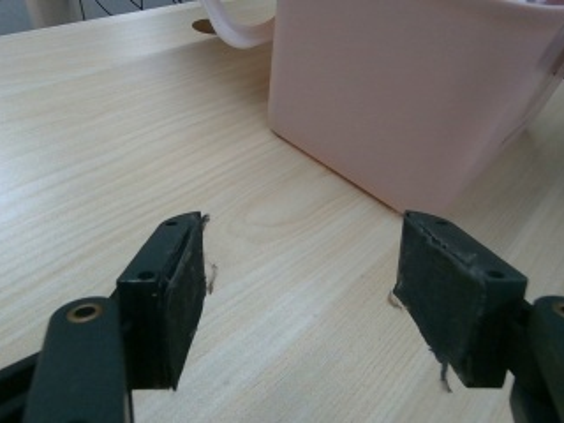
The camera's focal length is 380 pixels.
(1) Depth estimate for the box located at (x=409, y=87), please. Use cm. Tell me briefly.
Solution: It's 19.8 centimetres away.
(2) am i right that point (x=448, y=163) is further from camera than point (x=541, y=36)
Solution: Yep.
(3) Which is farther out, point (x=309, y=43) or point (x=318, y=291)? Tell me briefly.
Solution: The more distant is point (x=309, y=43).
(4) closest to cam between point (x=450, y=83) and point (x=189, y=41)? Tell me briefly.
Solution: Point (x=450, y=83) is closer.
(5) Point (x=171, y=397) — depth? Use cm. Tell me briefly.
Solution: I'd say 15.3 centimetres.
